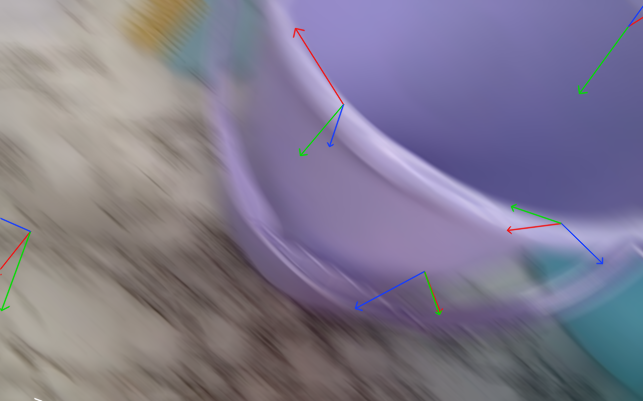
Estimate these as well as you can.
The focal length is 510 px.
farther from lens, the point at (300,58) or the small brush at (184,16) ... the small brush at (184,16)
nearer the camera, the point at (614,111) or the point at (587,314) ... the point at (614,111)
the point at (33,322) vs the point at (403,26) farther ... the point at (403,26)
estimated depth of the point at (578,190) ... 29.6 cm
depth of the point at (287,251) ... 26.2 cm
